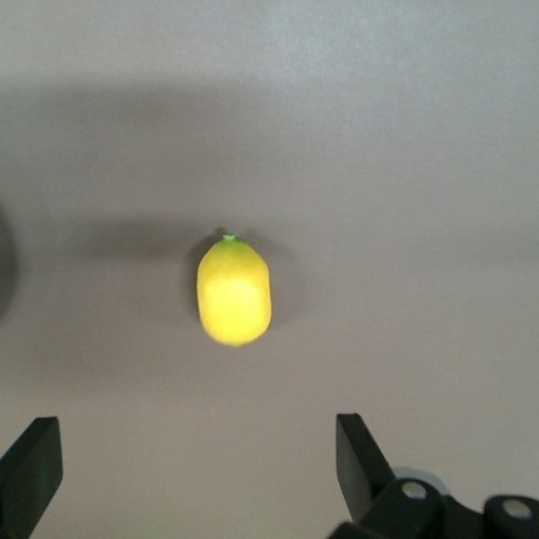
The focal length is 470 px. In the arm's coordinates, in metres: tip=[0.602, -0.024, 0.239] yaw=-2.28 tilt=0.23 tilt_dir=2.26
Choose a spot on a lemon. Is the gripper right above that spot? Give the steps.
Lemon: at (234, 292)
Where the gripper would land: (226, 222)
Error right in the picture ≈ 0.008 m
Error up in the picture ≈ -0.035 m
Picture right, in the arm's axes = (cos(yaw), sin(yaw)) = (cos(-2.28), sin(-2.28)) = (-0.651, -0.759)
Picture up, in the arm's axes = (-sin(yaw), cos(yaw)) = (0.759, -0.651)
Move = error right × picture right + error up × picture up = 0.008 × (-0.651, -0.759) + (-0.035) × (0.759, -0.651) = (-0.032, 0.017) m
Target = tip + move = (0.602, -0.024) + (-0.032, 0.017) = (0.570, -0.007) m
Length of the move = √((-0.032)² + 0.017²) = 0.036 m
Lined up (within 0.02 m)? 0.036 ≥ 0.02, so no
